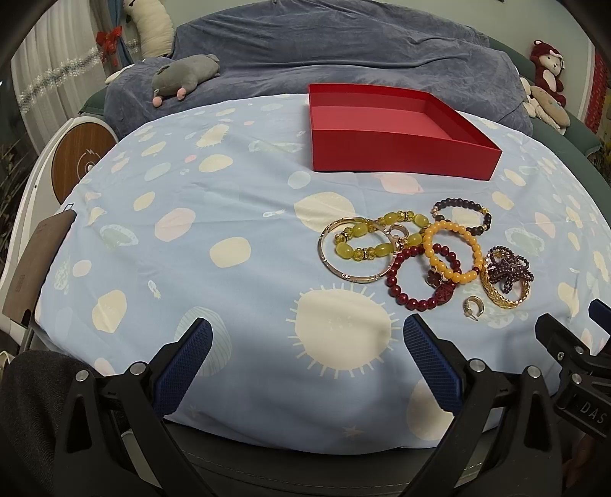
- Let me know the depth of the spot at column 428, row 97. (in centimetres)
- 34.3 cm.
- From the camera's viewpoint, is the spot at column 447, row 366 closer in than the spot at column 266, row 336? Write 1 for yes and 0 for no.
- 1
- quick check: the spot at column 175, row 220 or the spot at column 447, row 268 closer to cam?
- The spot at column 447, row 268.
- Along the viewing direction, how far away is the spot at column 437, row 192 in centimetres?
- 21.8 cm.
- From this vantage point, how far off is the spot at column 170, row 351 in centimetres?
- 7.6 cm.
- Kindly provide the distance between the spot at column 447, row 366 and the spot at column 170, row 351. (in centimetres)
- 10.5 cm.
- Can you measure the spot at column 428, row 97 to the spot at column 175, row 220 in centimetres?
- 47.4 cm.
